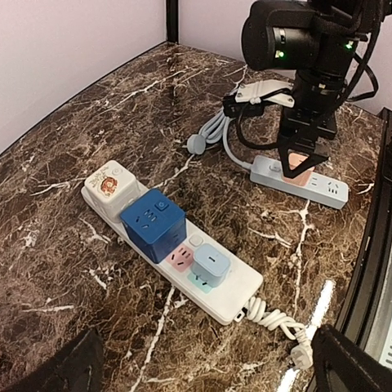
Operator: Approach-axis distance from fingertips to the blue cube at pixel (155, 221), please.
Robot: ~219 millimetres
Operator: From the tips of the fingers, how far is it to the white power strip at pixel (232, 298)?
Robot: ~248 millimetres
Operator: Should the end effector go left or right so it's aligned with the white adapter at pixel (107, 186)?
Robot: left
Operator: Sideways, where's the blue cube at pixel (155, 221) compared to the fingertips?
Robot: left 61 millimetres
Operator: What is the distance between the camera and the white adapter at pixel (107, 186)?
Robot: ~349 millimetres
